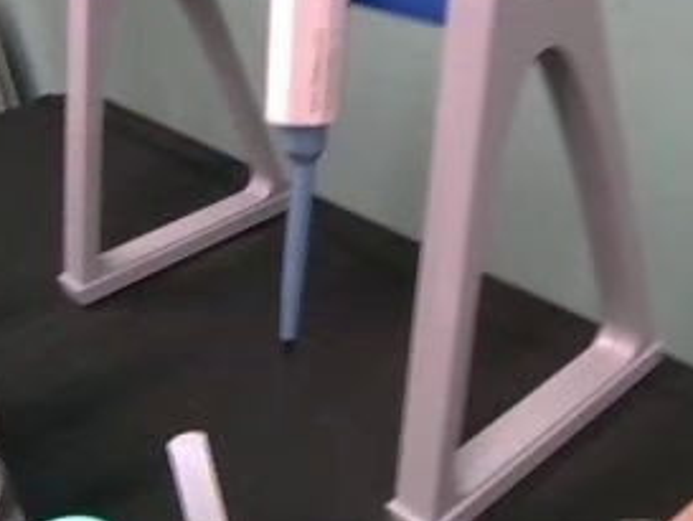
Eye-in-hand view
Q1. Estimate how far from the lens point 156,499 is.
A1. 45.9 cm.

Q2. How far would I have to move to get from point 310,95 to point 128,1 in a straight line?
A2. Best guess: 107.4 cm.

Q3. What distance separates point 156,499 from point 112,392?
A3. It's about 8.8 cm.

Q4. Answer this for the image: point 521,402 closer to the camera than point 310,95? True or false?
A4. false

